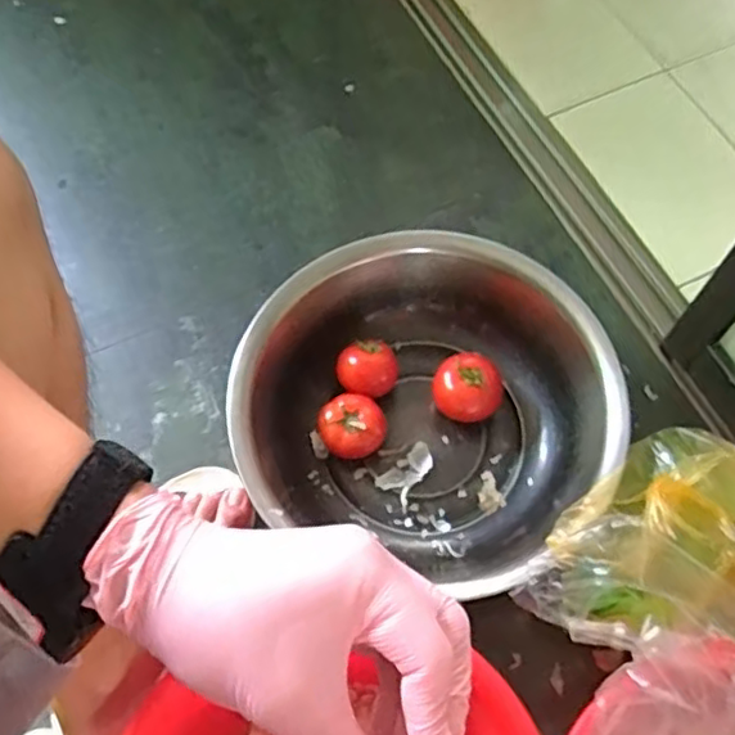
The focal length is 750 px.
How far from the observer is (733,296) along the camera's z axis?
718 mm

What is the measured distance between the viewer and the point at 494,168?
97.4 cm

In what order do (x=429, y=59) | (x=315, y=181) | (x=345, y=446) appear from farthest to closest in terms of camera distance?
(x=429, y=59), (x=315, y=181), (x=345, y=446)

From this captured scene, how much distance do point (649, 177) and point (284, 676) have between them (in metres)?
0.918

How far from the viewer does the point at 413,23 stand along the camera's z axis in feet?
3.589

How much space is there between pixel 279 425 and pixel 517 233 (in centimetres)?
37.7

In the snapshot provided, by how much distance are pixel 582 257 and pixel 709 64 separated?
1.381ft

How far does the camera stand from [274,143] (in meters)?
0.985

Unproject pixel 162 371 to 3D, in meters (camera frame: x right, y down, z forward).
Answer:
(-0.230, 0.005, 0.845)

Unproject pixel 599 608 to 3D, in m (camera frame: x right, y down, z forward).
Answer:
(0.198, 0.206, 0.642)

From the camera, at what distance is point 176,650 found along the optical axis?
0.274 meters

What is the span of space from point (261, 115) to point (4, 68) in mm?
365

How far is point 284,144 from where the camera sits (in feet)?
3.238

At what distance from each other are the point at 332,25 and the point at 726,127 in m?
0.575

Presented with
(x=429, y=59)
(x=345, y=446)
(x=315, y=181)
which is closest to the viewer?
(x=345, y=446)

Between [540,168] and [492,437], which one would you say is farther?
[540,168]

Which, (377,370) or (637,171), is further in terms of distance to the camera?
(637,171)

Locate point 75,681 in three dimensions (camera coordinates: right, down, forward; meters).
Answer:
(-0.234, 0.251, 0.601)

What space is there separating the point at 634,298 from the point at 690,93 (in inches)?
14.96

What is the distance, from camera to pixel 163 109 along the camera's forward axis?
101.1cm

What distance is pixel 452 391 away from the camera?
782 millimetres

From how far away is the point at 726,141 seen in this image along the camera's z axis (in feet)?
3.388

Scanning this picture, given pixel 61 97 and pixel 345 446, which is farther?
pixel 61 97
